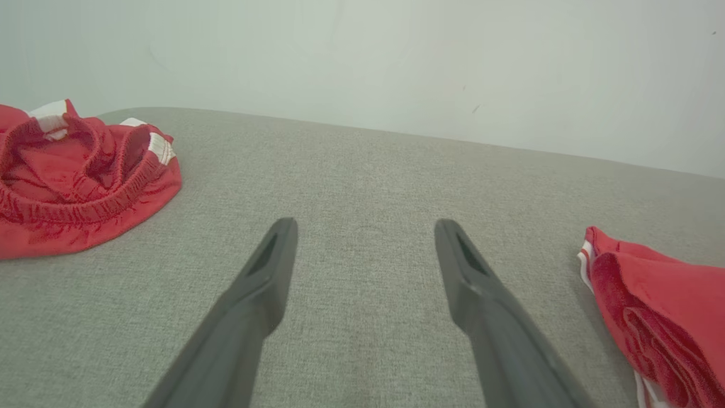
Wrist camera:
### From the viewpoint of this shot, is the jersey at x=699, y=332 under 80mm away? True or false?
false

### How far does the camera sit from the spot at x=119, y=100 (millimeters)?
The z-distance from the camera to the spot at x=119, y=100 is 619mm.

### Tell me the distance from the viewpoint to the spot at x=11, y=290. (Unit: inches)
From the lens, the spot at x=11, y=290 is about 7.6in away.

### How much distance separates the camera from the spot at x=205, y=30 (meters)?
Along the camera's viewing axis, the spot at x=205, y=30 is 0.566m out.

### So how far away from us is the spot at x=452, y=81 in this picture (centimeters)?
Relative to the camera, the spot at x=452, y=81 sits at a depth of 61.8cm.

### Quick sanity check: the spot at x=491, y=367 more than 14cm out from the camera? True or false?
false

